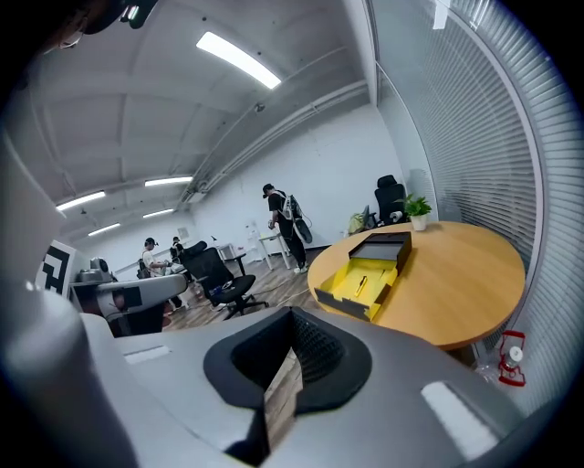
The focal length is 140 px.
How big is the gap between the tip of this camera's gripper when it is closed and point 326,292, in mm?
331

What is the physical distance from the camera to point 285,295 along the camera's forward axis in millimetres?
1802

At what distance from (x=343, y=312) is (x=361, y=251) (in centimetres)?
28.6

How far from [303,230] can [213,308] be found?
2014 millimetres

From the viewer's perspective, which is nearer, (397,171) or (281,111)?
(397,171)

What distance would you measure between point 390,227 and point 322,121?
2674mm

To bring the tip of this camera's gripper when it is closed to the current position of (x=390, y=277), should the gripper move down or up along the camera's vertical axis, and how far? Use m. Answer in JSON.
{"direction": "down", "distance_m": 0.076}

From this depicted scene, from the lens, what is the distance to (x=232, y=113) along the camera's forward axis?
2421mm

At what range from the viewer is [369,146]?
2062mm

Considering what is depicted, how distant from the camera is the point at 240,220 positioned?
14.097 ft

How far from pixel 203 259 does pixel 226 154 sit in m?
3.41

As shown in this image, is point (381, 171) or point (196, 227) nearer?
point (381, 171)

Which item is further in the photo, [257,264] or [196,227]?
[196,227]

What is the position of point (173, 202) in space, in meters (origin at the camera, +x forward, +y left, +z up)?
(4.691, 4.972, 1.368)

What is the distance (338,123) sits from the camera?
218.9 cm

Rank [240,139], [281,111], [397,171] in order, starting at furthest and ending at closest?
[240,139] → [281,111] → [397,171]

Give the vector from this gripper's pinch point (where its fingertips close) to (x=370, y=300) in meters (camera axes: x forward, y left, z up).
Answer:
(0.249, -0.241, -0.142)

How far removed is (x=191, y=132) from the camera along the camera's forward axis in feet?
7.85

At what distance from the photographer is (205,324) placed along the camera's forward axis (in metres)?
1.58

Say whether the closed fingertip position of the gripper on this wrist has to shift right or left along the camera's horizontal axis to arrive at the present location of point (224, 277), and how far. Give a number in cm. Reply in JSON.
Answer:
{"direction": "left", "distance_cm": 91.8}

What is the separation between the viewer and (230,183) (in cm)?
408.6

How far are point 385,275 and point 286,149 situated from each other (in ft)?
10.80

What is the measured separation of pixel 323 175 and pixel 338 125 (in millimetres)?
1051

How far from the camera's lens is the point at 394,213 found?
189.8 cm

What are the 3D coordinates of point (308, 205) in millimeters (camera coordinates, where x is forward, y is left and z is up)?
(3057, -392, 671)

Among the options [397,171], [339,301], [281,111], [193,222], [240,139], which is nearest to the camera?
[339,301]

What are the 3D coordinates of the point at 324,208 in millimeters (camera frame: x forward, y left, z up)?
(2904, -711, 562)
